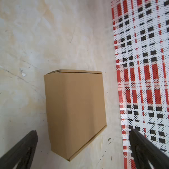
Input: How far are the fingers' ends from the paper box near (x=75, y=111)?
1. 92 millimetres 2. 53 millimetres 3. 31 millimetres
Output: 1
